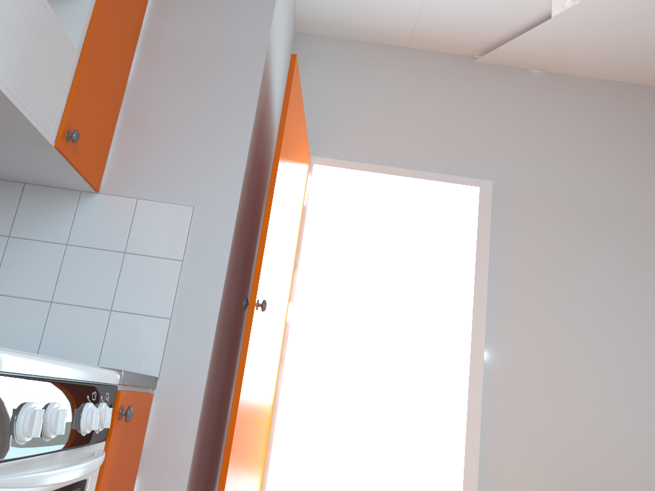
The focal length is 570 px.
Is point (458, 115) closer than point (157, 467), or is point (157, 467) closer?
point (157, 467)

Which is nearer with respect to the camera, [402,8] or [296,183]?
[296,183]

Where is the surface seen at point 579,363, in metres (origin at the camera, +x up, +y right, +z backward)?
(-0.58, 1.27, -2.67)

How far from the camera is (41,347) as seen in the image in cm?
171

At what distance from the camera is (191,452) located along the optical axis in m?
1.65

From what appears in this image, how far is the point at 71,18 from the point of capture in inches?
63.3

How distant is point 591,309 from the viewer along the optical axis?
8.99 ft

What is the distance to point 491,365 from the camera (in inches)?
104

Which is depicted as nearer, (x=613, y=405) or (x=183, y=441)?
(x=183, y=441)

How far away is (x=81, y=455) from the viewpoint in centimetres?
115

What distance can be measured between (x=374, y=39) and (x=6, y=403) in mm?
2754

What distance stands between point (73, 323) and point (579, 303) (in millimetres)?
2265

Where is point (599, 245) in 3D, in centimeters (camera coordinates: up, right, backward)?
(-3, 144, -283)

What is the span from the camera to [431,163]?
2929 millimetres

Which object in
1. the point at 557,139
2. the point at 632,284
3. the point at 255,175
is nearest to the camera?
the point at 255,175

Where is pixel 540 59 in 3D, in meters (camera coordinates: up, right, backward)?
(0.96, 1.22, -3.01)

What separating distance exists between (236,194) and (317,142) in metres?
1.16

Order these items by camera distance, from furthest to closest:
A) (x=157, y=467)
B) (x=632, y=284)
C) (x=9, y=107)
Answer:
(x=632, y=284) → (x=157, y=467) → (x=9, y=107)

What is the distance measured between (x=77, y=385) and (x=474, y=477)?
1978 mm

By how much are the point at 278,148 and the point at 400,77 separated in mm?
1417

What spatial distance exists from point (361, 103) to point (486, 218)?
885mm

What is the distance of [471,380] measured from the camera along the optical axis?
8.52ft

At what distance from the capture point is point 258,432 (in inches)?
83.9
